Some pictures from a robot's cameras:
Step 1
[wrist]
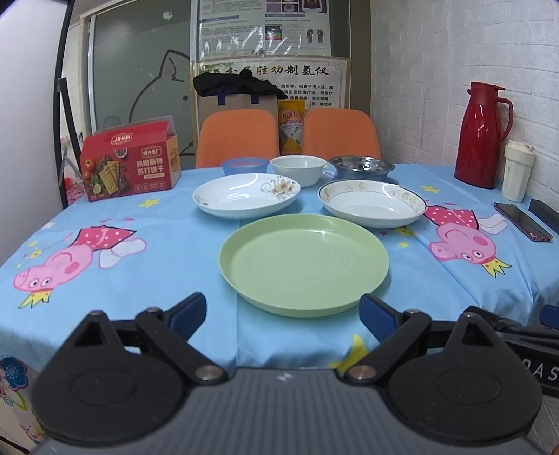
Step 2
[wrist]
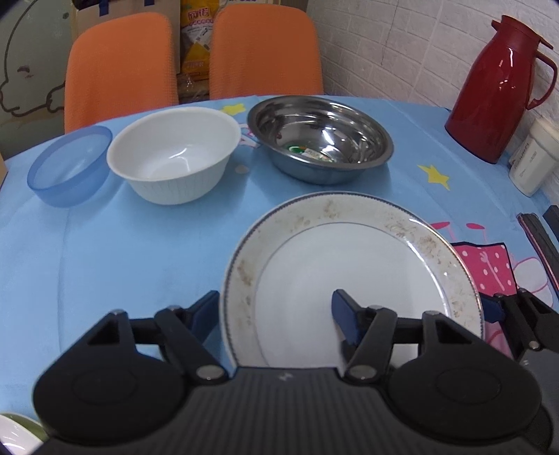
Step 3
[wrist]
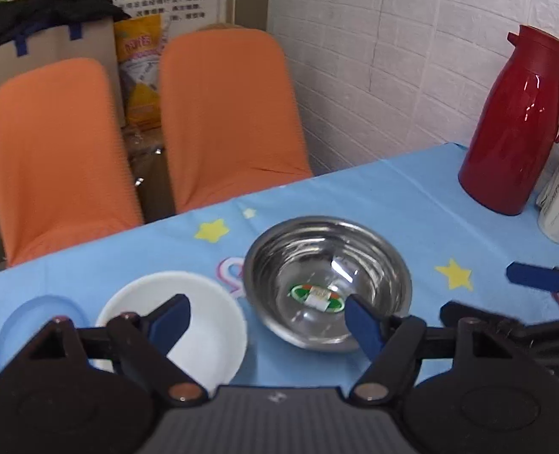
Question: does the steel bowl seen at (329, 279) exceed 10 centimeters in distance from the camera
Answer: Yep

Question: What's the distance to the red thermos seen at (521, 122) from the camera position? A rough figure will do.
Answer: About 34 centimeters

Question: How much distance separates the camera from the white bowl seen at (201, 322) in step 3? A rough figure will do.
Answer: About 25 centimeters

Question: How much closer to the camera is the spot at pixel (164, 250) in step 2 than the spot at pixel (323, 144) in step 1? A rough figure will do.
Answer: 92 centimeters

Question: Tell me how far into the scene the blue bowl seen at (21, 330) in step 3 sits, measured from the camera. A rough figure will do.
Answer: About 20 centimeters

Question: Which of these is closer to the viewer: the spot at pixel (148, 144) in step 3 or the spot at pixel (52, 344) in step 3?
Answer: The spot at pixel (52, 344) in step 3

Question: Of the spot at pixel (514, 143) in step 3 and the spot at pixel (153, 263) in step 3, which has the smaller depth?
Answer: The spot at pixel (153, 263) in step 3

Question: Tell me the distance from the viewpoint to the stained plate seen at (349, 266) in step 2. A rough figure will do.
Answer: About 18 centimeters

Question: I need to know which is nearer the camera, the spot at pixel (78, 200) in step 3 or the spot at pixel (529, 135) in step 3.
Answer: The spot at pixel (529, 135) in step 3

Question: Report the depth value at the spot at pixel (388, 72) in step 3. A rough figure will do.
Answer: About 67 centimeters

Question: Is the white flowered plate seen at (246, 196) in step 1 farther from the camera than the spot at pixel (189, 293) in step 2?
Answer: Yep

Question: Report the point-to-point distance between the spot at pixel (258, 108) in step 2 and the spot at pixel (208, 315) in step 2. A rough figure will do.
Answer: About 20 centimeters

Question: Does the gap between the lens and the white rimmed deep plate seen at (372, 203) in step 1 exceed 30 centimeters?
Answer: Yep

